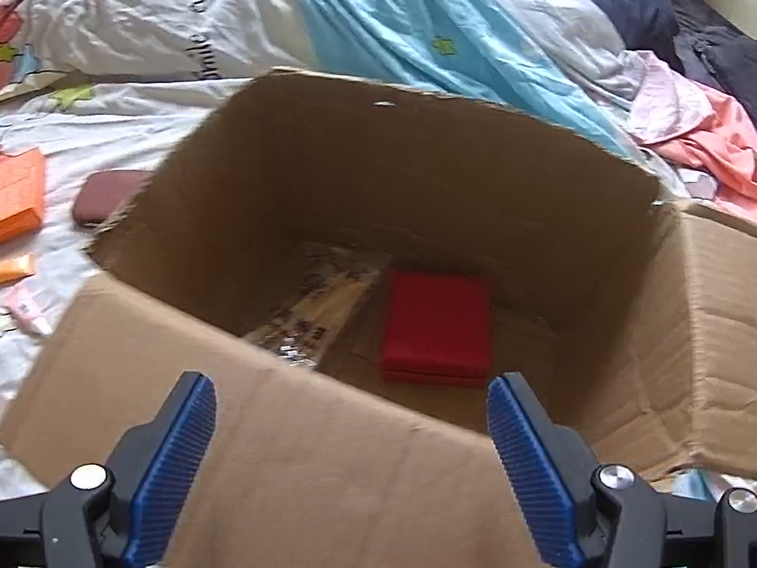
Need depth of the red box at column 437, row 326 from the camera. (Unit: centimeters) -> About 29.4 centimeters.
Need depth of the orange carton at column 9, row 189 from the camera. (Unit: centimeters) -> About 36.3 centimeters.
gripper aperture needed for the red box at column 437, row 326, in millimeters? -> About 67 millimeters.
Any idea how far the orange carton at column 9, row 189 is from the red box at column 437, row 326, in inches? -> About 15.6 inches.
